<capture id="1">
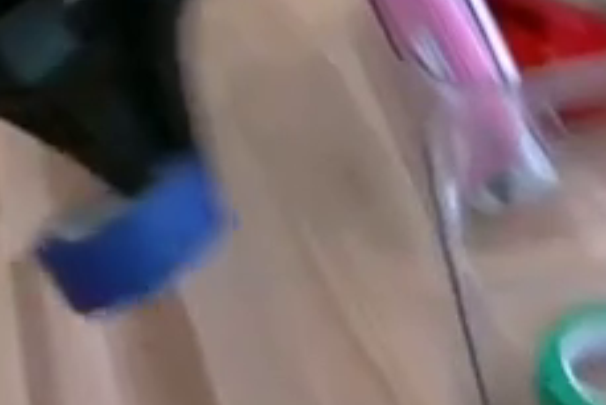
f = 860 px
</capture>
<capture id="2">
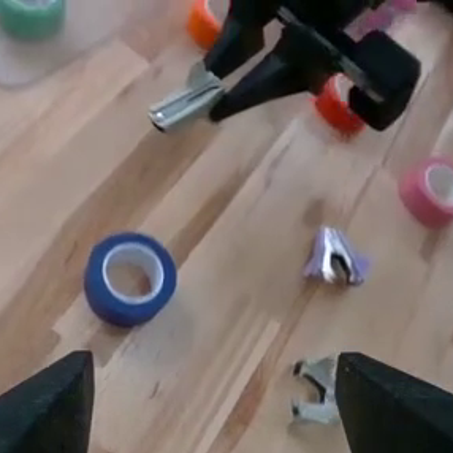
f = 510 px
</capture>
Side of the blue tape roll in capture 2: left.
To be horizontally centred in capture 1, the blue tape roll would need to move right.
